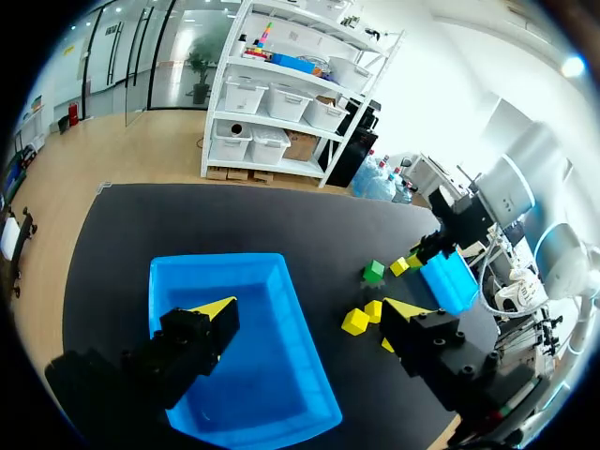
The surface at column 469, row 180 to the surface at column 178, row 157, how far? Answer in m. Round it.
4.0 metres
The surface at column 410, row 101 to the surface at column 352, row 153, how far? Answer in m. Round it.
1.4 metres
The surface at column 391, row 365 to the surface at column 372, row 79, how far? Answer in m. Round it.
1.7 metres
